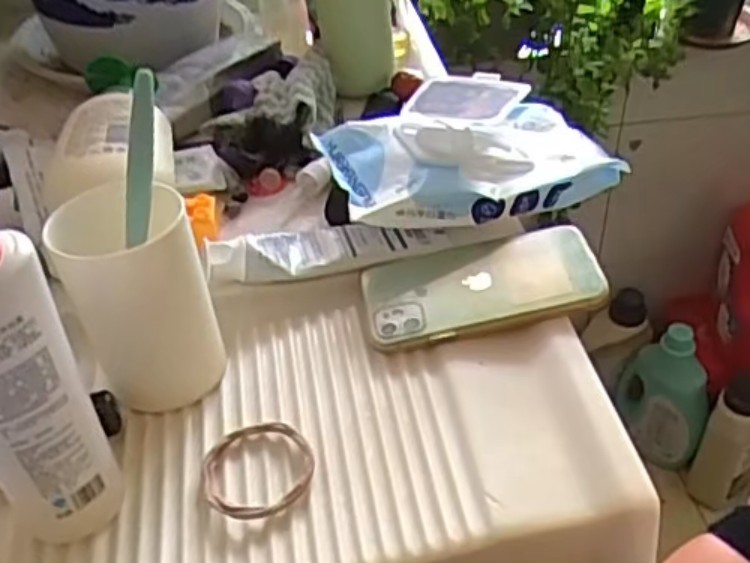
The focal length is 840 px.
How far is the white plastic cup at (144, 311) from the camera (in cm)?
46.5
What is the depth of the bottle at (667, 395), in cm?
164.1
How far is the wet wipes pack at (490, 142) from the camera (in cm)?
60.8
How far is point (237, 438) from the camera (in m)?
0.44
